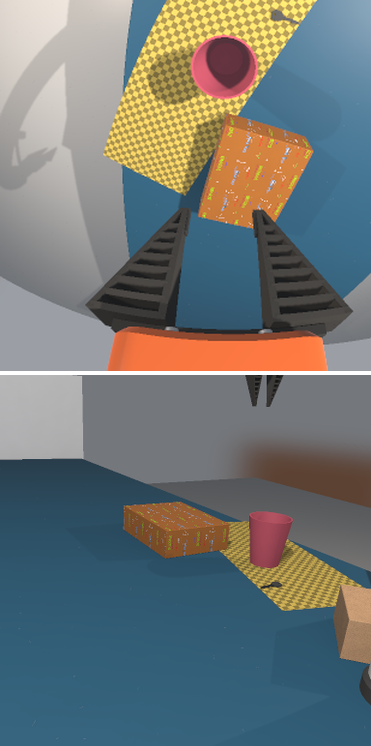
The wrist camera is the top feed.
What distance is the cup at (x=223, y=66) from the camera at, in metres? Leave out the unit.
0.360
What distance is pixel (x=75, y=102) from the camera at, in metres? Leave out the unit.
1.366
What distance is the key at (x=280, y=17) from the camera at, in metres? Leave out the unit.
0.291
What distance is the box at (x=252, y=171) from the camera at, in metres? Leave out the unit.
0.408
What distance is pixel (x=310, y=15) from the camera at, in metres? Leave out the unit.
0.278
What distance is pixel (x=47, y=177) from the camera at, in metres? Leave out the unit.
1.806
